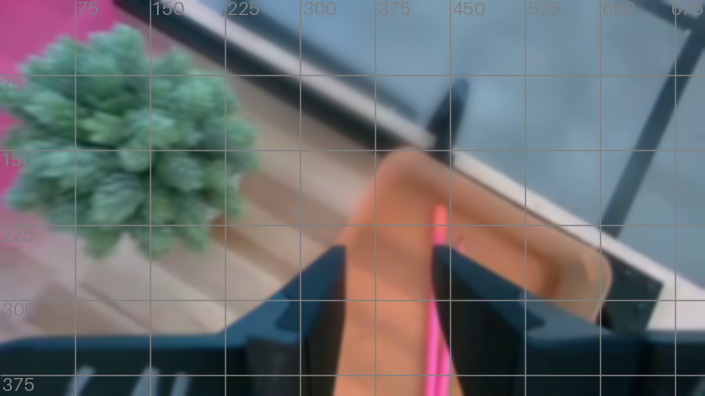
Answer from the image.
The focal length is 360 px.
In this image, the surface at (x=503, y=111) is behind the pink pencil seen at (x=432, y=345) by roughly 97.2 cm.
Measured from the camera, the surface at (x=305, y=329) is 6.0 cm away.
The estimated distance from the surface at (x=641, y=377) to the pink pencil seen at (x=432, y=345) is 28.3 cm.
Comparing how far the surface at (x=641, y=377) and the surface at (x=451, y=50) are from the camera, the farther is the surface at (x=451, y=50).
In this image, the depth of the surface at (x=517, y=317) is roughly 6.4 cm.
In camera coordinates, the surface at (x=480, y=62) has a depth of 130.2 cm.
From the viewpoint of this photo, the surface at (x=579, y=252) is 27.8 cm away.
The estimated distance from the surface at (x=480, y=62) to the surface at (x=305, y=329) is 142.2 cm.
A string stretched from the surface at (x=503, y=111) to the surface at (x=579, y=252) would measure 110.8 cm.
